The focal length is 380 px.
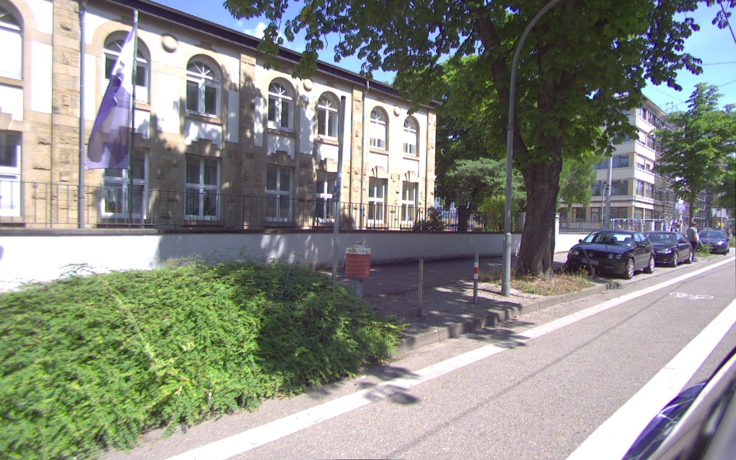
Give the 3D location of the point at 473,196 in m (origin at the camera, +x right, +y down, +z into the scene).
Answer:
(8.46, -2.16, 29.15)

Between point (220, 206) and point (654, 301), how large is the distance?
1320 cm

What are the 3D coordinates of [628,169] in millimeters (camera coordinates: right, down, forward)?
(40549, -8294, 58021)

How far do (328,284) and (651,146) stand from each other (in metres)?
73.0

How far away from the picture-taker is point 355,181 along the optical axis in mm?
18182

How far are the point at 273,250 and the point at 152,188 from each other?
6416 millimetres

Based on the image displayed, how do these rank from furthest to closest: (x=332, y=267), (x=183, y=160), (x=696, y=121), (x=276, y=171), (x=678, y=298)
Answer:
(x=696, y=121) > (x=276, y=171) > (x=183, y=160) > (x=678, y=298) > (x=332, y=267)

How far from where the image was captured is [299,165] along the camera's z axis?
53.6 feet

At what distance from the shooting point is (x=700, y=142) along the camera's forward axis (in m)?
19.6

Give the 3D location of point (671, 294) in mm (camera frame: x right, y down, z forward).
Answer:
(7055, 1521, 8723)

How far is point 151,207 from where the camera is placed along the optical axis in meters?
12.7

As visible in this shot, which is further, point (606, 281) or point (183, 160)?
point (183, 160)

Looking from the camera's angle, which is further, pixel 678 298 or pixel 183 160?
pixel 183 160

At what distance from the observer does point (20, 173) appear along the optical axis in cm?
1074

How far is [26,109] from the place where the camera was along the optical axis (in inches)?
419

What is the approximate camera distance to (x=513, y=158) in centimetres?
773

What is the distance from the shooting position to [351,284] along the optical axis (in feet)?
26.4

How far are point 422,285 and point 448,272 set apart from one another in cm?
218

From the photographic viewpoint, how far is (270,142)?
50.9 ft

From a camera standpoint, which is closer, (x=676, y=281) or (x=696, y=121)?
(x=676, y=281)

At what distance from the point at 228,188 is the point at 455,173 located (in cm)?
1610

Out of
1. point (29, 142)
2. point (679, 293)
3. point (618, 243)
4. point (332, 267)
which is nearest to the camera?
point (332, 267)

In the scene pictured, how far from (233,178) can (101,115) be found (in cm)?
693
